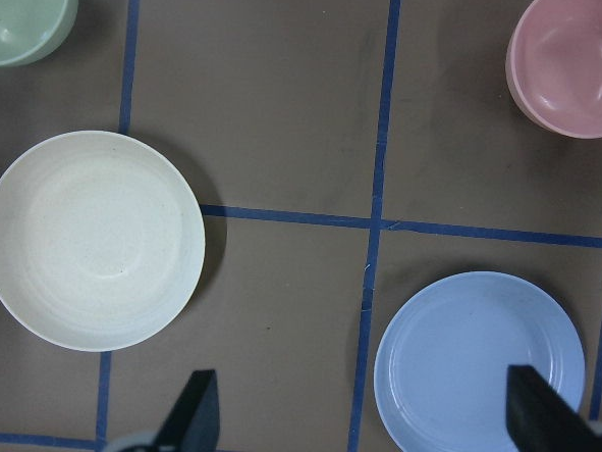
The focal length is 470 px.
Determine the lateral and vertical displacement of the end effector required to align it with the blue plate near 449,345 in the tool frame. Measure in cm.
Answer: 11.1 cm to the right; 11.1 cm down
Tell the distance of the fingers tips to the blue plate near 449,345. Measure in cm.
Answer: 33.5 cm
